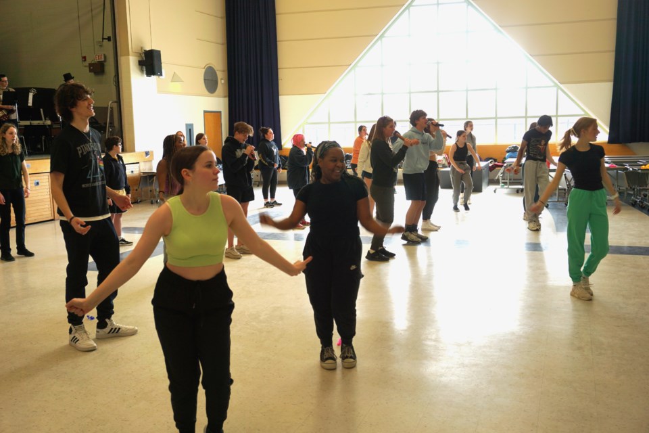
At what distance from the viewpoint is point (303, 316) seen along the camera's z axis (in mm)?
4465

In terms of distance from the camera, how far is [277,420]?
9.42 feet

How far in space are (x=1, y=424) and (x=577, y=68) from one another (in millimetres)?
13996

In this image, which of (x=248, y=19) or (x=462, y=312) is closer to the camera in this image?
(x=462, y=312)

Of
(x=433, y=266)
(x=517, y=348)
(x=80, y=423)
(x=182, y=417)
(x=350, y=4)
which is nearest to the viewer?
(x=182, y=417)

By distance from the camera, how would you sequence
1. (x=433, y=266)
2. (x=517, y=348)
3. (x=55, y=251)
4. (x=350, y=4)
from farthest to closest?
(x=350, y=4)
(x=55, y=251)
(x=433, y=266)
(x=517, y=348)

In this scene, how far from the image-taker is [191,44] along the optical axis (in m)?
14.2

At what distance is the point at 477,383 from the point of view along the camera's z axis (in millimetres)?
3221

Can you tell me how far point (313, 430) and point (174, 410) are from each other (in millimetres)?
681

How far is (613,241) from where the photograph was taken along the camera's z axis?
277 inches

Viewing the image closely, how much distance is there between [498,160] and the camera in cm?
1498

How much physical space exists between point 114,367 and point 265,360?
0.91m

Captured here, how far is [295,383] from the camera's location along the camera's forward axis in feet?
10.8

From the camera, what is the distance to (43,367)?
3615 mm

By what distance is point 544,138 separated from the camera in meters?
7.81

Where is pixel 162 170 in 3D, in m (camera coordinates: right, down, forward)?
(-1.38, -0.39, 5.06)

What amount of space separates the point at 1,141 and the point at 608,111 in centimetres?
1274

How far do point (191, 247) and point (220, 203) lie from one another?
8.3 inches

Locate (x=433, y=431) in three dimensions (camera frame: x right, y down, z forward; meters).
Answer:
(0.50, 0.98, 2.71)

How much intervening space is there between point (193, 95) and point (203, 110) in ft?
1.86

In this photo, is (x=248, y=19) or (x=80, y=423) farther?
(x=248, y=19)

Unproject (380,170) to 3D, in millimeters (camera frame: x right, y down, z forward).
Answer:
(569, -460, 5980)

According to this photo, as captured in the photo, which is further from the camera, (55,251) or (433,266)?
(55,251)
